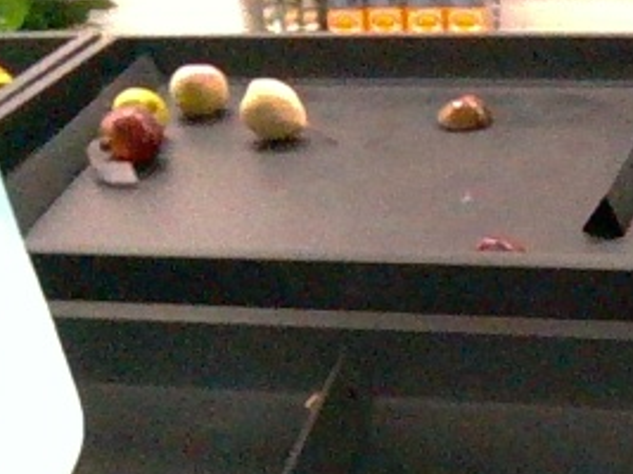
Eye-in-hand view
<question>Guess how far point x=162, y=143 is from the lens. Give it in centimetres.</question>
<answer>134.4</answer>
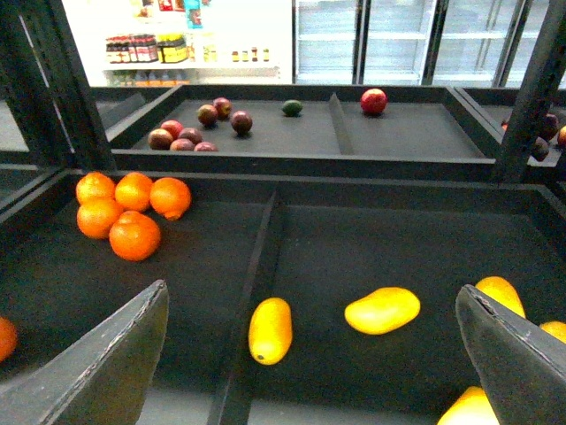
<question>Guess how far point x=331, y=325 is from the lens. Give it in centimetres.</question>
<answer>58.7</answer>
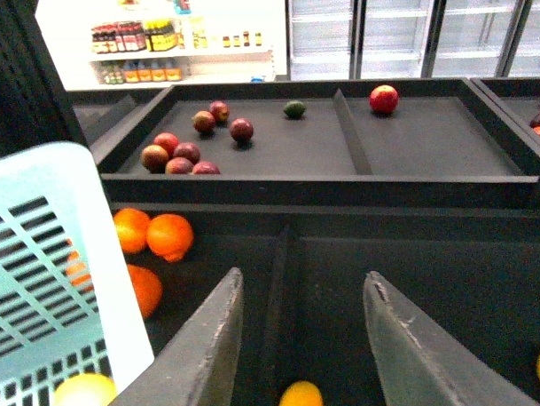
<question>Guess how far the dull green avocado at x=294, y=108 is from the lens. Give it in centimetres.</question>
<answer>124.7</answer>
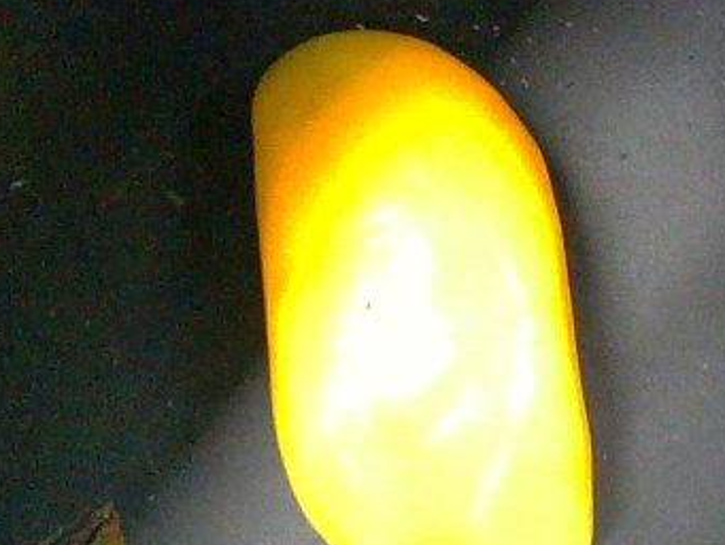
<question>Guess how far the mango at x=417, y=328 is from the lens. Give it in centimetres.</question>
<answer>14.3</answer>
